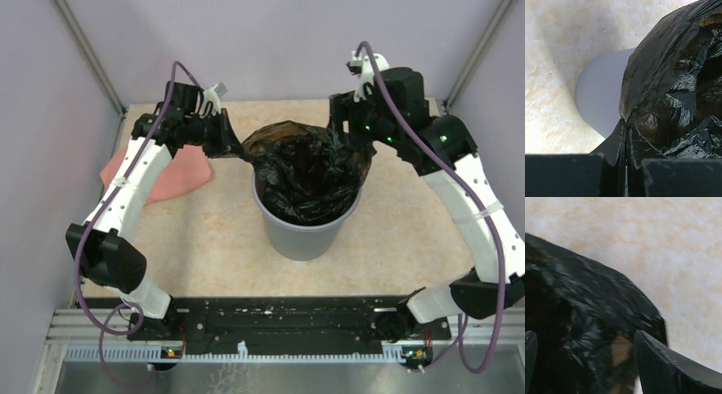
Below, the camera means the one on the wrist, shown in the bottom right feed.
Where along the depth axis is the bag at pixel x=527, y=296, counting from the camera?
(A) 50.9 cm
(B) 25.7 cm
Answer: (B) 25.7 cm
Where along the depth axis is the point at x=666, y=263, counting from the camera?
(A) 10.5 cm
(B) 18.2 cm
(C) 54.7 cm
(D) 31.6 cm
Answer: (C) 54.7 cm
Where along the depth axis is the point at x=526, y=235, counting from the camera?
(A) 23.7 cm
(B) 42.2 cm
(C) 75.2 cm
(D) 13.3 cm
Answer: (A) 23.7 cm
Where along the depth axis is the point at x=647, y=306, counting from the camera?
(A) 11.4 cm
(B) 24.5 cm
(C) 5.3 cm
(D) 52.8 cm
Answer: (B) 24.5 cm
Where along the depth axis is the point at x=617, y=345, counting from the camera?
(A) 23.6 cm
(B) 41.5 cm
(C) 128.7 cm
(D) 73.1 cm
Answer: (A) 23.6 cm
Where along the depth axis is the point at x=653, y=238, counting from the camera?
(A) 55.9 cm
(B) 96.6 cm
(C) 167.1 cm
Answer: (A) 55.9 cm
